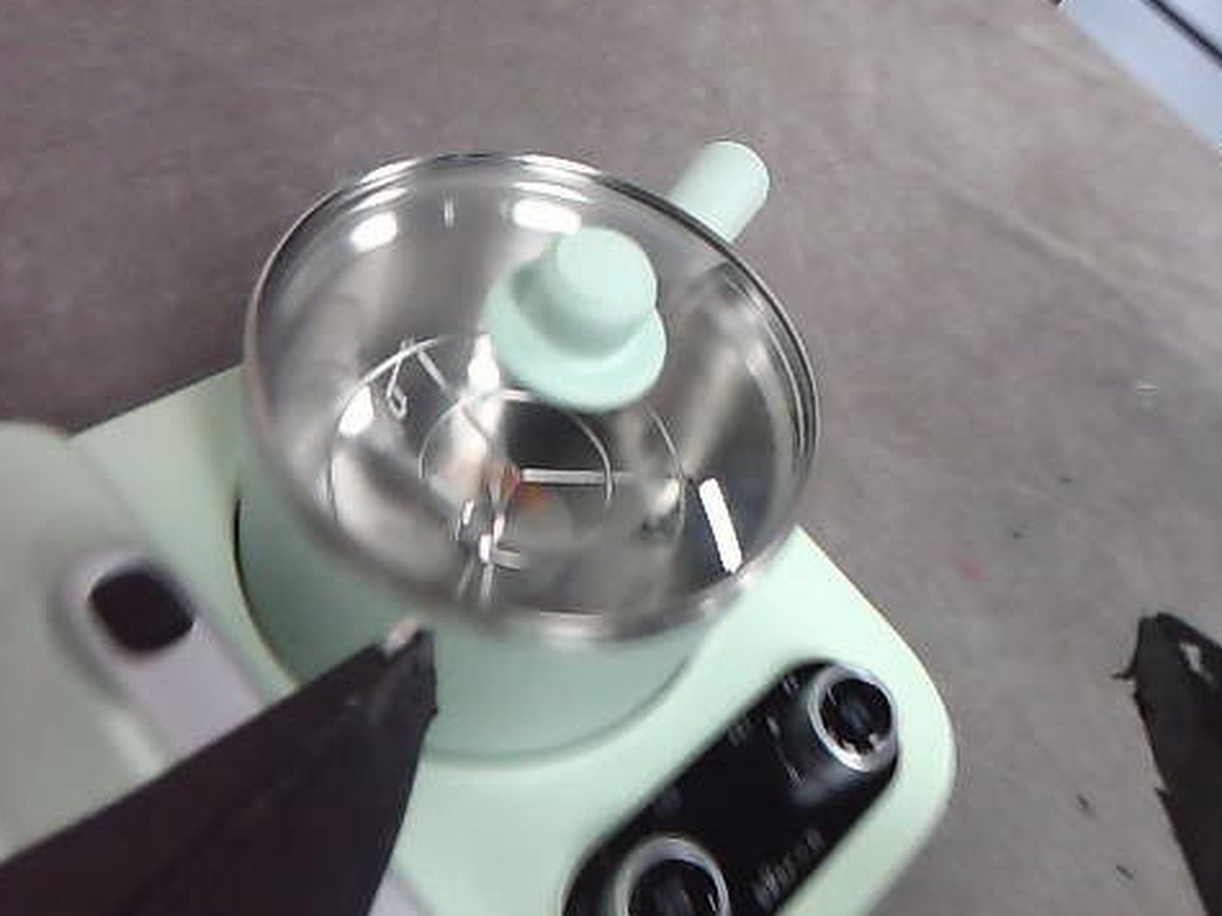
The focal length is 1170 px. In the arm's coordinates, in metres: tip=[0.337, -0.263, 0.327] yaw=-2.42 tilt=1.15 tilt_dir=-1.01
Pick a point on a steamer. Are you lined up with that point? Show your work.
Steamer: pixel (358, 621)
Where the gripper would land if lowered vertically: below the picture
Offset right in the picture ≈ -0.053 m
Offset up in the picture ≈ 0.094 m
Picture right, in the arm's axes = (cos(yaw), sin(yaw)) = (cos(-2.42), sin(-2.42)) = (-0.751, -0.661)
Picture up, in the arm's axes = (-sin(yaw), cos(yaw)) = (0.661, -0.751)
Move = offset right × picture right + offset up × picture up = -0.053 × (-0.751, -0.661) + 0.094 × (0.661, -0.751) = (0.102, -0.036) m
New position = tip + move = (0.337, -0.263) + (0.102, -0.036) = (0.439, -0.299) m
Length of the move = √(0.102² + (-0.036)²) = 0.108 m
Lined up (within 0.02 m)? 0.108 ≥ 0.02, so no
